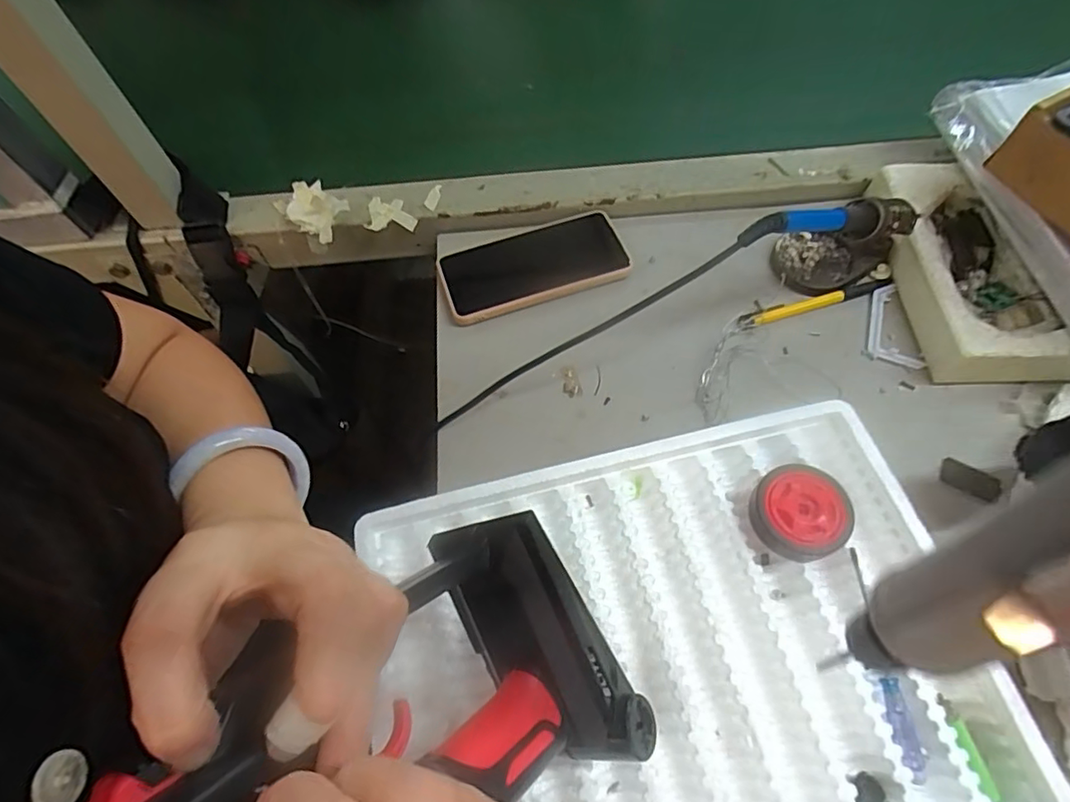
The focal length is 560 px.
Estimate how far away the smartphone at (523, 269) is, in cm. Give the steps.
Opposite edges: (443, 295), (620, 239)
Physical size parallel to the image plane ≈ 16.1 cm
Size in pixels = √((620 - 443)² + (295 - 239)²) = 186 px
Distance = focal length × physical size / size in pixels = 560 × 16.1 / 186 = 48.5 cm
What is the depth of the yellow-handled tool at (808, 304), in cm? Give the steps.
Opposite edges: (738, 323), (892, 281)
Physical size parallel to the image plane ≈ 13.4 cm
Size in pixels = √((892 - 738)² + (323 - 281)²) = 160 px
Distance = focal length × physical size / size in pixels = 560 × 13.4 / 160 = 46.9 cm
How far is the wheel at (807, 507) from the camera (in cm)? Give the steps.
Opposite edges: (748, 514), (854, 514)
Physical size parallel to the image plane ≈ 6.7 cm
Size in pixels = 854 - 748 = 106 px
Distance = focal length × physical size / size in pixels = 560 × 6.7 / 106 = 35.4 cm
